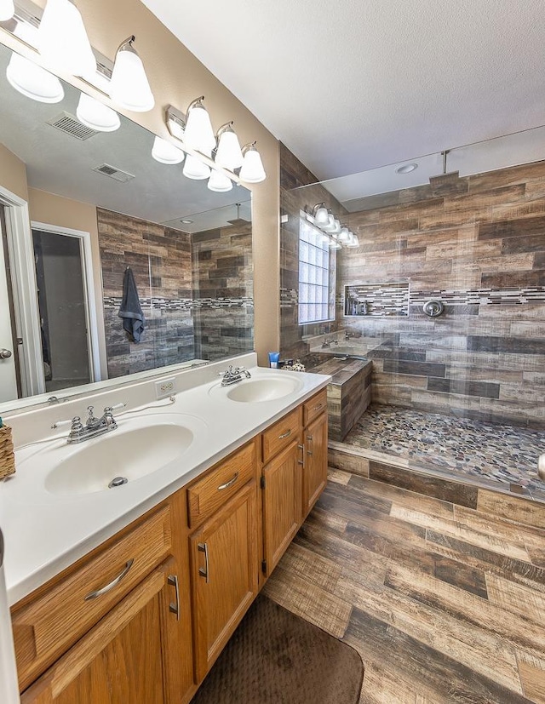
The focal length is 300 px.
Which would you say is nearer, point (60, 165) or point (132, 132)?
point (60, 165)

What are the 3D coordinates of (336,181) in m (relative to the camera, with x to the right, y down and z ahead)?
(0.61, -1.61, 2.81)

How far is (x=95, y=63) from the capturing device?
108 cm

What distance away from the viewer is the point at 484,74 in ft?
5.64

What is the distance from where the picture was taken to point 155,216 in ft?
4.54

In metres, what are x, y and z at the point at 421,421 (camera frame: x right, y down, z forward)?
(1.47, 0.69, 2.93)

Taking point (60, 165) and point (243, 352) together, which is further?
point (243, 352)

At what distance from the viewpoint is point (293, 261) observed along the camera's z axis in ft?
8.70

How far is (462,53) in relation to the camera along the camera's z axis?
1586mm

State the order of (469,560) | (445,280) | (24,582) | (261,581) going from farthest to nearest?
(445,280), (469,560), (261,581), (24,582)

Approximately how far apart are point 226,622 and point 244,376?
1.12m

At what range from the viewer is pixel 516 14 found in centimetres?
139

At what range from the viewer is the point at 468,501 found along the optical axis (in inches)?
74.1

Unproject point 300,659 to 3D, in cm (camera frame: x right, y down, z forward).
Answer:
(10, 113, 110)

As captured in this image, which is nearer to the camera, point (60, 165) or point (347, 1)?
point (60, 165)

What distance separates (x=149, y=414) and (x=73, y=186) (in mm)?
892

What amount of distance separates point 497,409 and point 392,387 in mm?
952

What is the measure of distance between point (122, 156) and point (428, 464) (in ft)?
8.31

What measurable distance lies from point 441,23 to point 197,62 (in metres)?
1.22

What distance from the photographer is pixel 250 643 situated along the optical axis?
115 cm

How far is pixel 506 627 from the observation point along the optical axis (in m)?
1.19

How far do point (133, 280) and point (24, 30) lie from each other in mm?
796

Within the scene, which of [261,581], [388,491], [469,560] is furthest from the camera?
[388,491]
